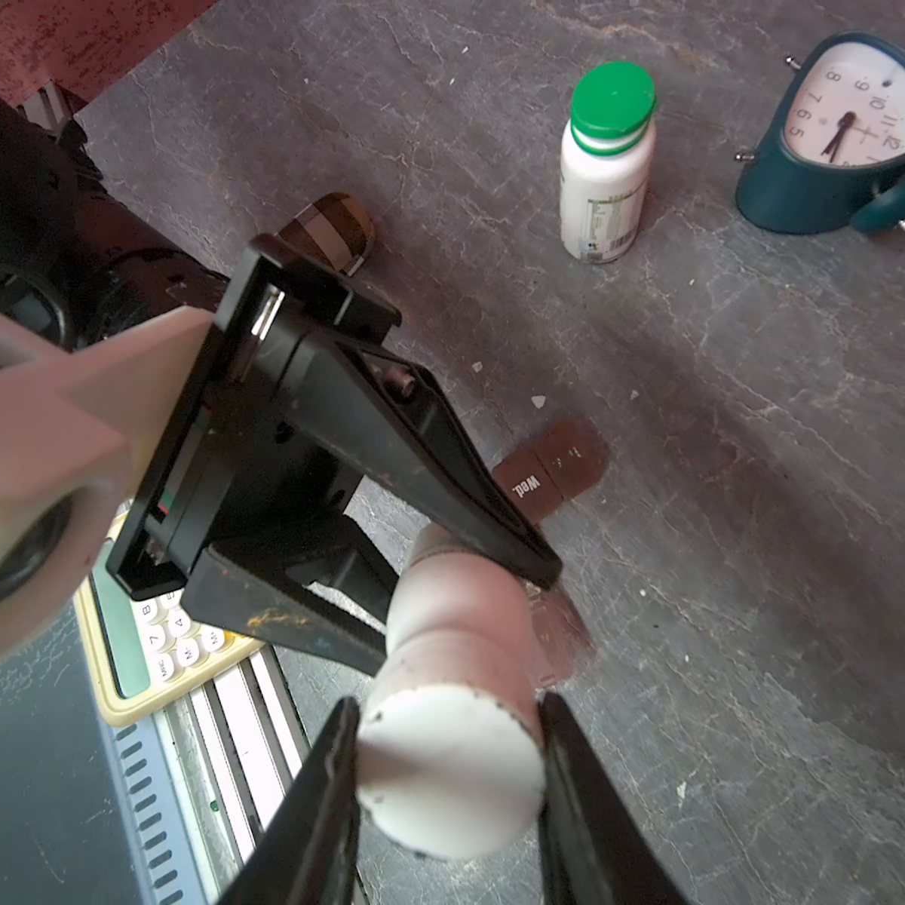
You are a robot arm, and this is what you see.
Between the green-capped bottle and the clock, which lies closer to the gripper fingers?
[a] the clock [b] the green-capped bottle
b
